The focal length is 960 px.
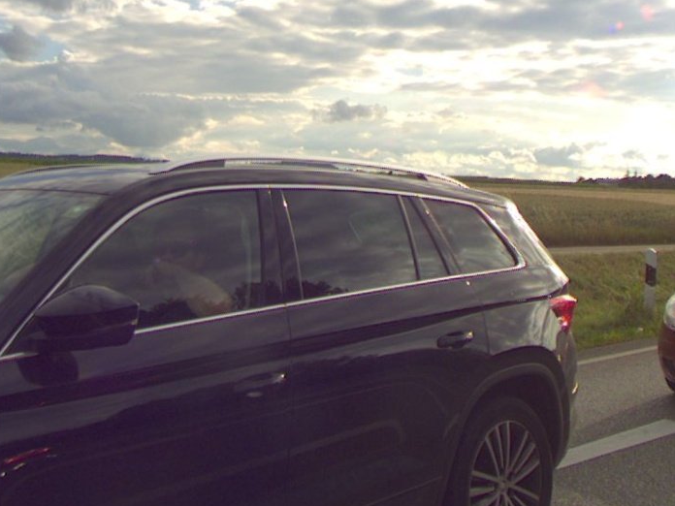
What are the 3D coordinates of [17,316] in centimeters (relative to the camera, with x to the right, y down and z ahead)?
(-142, 27, 414)

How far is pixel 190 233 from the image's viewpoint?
3.39 meters

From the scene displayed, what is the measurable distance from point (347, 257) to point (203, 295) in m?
1.02

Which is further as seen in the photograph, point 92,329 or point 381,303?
point 92,329

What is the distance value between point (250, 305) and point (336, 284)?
791 millimetres

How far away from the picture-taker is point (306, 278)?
10.9 ft

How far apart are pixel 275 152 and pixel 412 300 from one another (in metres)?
0.78

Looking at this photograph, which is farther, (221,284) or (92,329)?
(92,329)

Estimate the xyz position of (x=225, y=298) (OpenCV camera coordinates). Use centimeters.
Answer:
(-37, 14, 307)

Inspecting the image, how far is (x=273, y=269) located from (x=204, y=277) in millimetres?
245

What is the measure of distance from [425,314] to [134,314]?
111 centimetres

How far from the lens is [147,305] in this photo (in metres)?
3.56

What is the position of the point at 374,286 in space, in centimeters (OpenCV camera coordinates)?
(12, 11, 339)

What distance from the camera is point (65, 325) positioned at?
12.7 feet

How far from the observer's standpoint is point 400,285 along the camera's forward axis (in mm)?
3641

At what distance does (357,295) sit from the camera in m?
3.57

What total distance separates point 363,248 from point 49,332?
1.35 meters

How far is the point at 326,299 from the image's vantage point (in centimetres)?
316

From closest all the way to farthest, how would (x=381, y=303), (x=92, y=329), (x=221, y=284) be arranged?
1. (x=221, y=284)
2. (x=381, y=303)
3. (x=92, y=329)

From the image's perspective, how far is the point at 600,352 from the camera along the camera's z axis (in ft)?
33.5

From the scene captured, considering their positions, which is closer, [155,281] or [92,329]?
[155,281]

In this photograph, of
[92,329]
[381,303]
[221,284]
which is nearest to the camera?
[221,284]

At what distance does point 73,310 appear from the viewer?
12.6ft
